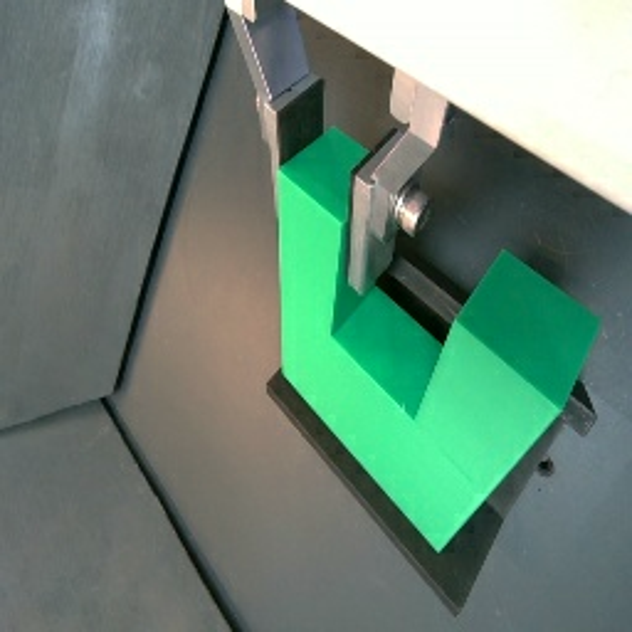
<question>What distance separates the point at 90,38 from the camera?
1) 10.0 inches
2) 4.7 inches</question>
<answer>1</answer>
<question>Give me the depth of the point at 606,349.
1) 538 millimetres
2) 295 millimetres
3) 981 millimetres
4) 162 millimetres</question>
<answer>4</answer>
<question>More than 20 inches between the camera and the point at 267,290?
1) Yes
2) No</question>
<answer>2</answer>
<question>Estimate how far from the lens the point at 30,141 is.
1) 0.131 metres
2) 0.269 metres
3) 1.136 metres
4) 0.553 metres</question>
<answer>2</answer>
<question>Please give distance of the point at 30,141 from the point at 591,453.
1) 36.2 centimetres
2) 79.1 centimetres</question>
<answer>1</answer>
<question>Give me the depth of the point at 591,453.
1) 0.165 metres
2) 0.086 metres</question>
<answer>1</answer>
